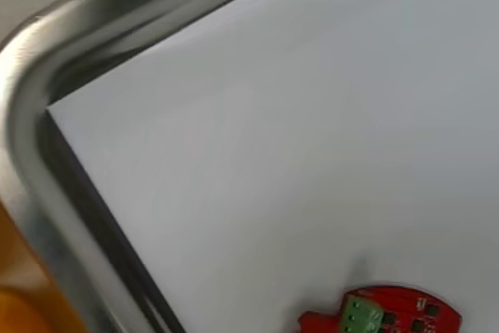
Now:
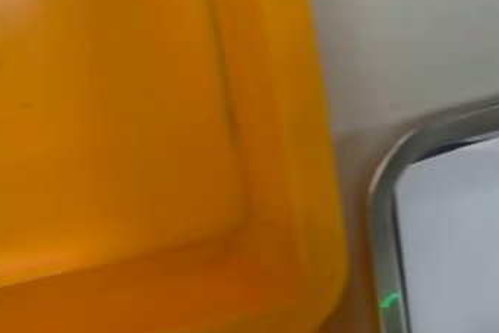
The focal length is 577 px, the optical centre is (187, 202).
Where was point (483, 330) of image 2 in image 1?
[277, 285]
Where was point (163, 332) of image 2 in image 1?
out of view
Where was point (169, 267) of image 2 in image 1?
out of view
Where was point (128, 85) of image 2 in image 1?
out of view
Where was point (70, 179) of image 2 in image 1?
out of view
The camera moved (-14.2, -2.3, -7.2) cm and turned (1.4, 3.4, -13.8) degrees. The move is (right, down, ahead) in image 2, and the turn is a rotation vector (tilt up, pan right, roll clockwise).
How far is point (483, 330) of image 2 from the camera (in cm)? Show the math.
Match in image 1: (277, 285)
Lens distortion: small
Without the rotation = (277, 285) rotated by (-1.4, -3.4, 13.8) degrees = (219, 314)
Disparity in x = 219 - 483 = -264 px
Pixels from centre = 219 - 187 = 32 px
Depth = (focal length × move right - pixels from centre × move ahead) / disparity = (577 × (-14.2) - 32 × (-7.2)) / (-264) = (-8193.4 - (-230.4)) / (-264) = -7963 / (-264) = 30.2 cm
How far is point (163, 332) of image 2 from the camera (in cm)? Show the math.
Match in image 1: out of view, so can't triangulate
Estimated depth ≈ 20.6 cm
